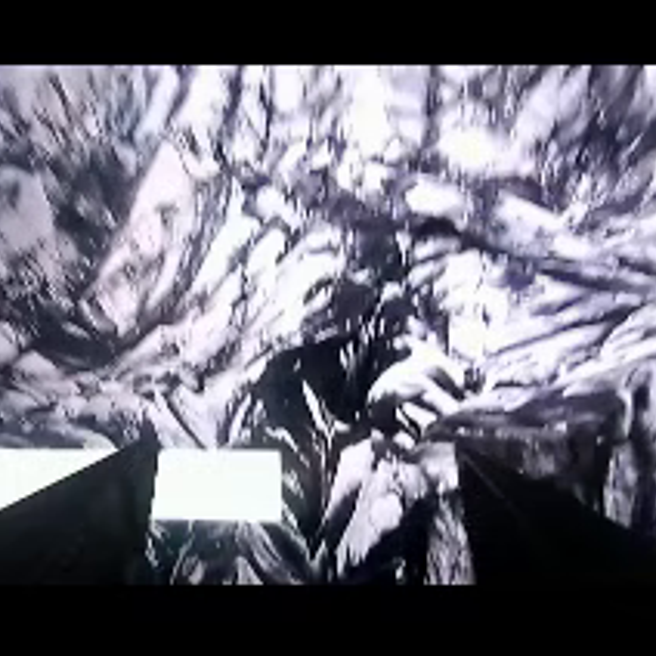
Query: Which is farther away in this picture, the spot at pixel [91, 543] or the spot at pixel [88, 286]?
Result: The spot at pixel [88, 286].
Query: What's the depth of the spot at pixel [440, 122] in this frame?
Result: 40.4 cm.
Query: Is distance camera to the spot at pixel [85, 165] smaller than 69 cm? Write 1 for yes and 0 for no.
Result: 1
